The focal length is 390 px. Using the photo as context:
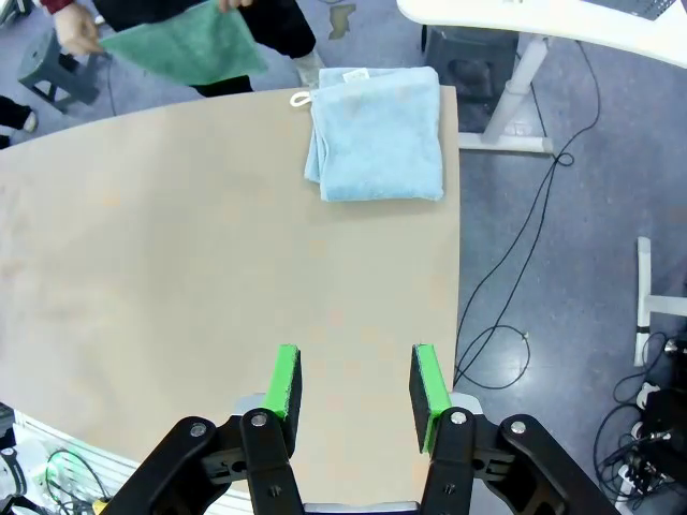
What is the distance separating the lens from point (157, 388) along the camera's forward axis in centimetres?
53.4

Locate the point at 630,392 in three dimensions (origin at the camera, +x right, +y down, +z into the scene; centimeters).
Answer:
(114.0, 51.1, 119.1)

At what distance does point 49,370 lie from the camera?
577 millimetres

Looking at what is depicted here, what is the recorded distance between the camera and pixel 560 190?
50.42 inches

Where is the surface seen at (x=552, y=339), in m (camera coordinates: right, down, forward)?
(0.757, 0.276, 1.265)

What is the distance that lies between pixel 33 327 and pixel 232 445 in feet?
2.52

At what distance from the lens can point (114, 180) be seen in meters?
0.56

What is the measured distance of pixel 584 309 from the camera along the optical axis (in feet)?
4.09

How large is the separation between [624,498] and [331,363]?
163.2 centimetres

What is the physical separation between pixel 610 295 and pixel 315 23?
1.64m

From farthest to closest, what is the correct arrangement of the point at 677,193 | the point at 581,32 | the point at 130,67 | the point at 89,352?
the point at 130,67 → the point at 677,193 → the point at 89,352 → the point at 581,32

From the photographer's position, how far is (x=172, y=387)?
530 millimetres

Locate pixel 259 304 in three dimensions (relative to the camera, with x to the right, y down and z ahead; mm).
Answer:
(-116, 54, 513)

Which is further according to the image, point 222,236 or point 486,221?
point 486,221

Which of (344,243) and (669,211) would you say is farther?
(669,211)

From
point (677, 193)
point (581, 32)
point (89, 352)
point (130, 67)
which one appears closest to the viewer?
point (581, 32)

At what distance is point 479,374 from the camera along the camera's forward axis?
4.279 ft

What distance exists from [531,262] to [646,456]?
95.1cm

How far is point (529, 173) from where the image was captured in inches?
51.27

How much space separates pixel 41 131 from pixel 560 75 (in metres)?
2.77

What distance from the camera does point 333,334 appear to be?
0.49 meters

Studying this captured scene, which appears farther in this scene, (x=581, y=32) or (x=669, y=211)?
(x=669, y=211)

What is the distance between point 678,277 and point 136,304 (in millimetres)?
1815
